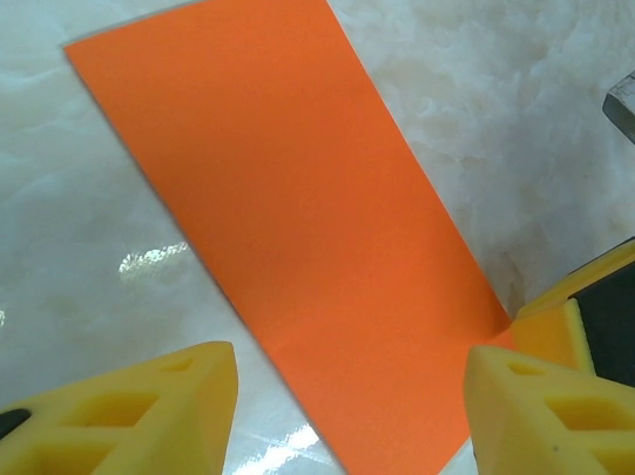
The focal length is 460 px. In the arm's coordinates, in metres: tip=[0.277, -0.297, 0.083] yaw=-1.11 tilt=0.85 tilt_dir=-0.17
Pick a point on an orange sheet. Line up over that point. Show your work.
Orange sheet: pixel (240, 96)
Where the gripper would land: (232, 337)
Error right in the image ≈ -0.002 m
Error up in the image ≈ 0.082 m
Image right, in the arm's axes = (cos(yaw), sin(yaw)) = (cos(-1.11), sin(-1.11)) = (0.445, -0.896)
Image up, in the arm's axes = (-sin(yaw), cos(yaw)) = (0.896, 0.445)
Move = error right * image right + error up * image up = -0.002 * (0.445, -0.896) + 0.082 * (0.896, 0.445) = (0.073, 0.038) m
New position = tip + move = (0.277, -0.297) + (0.073, 0.038) = (0.350, -0.259) m
Length of the move = sqrt(0.073^2 + 0.038^2) = 0.082 m
Lined up before moving (within 0.02 m)? 0.082 >= 0.02, so no
